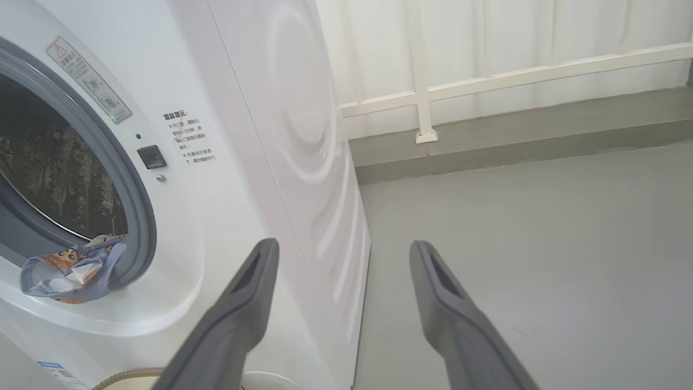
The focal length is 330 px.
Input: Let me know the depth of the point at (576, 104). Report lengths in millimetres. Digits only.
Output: 1229
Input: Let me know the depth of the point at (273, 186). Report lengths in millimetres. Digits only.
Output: 351
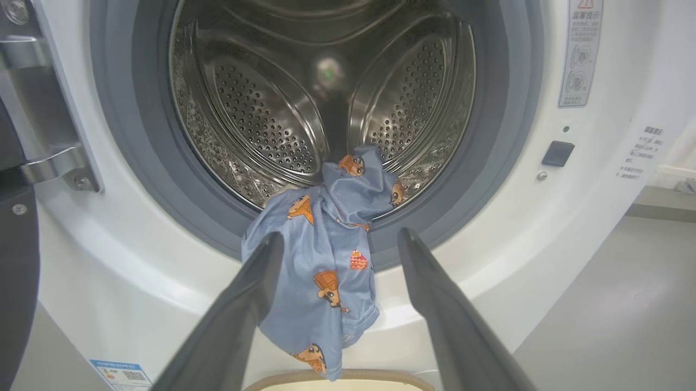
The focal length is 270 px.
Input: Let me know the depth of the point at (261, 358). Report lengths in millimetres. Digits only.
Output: 342
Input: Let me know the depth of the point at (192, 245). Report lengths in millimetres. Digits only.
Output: 260
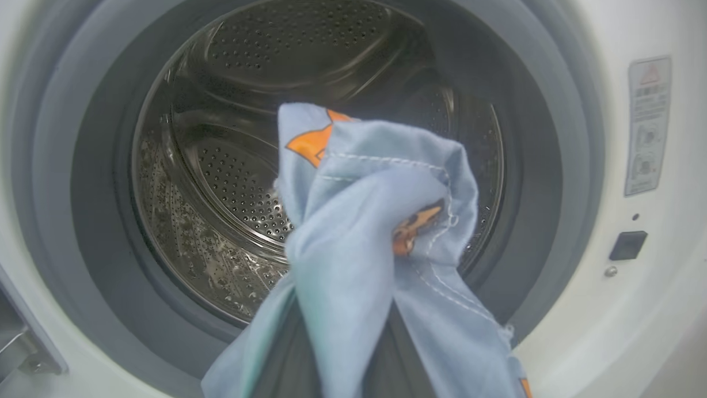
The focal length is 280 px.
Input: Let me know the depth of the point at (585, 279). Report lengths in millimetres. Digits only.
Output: 200
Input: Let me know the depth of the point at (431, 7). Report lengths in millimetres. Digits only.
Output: 132
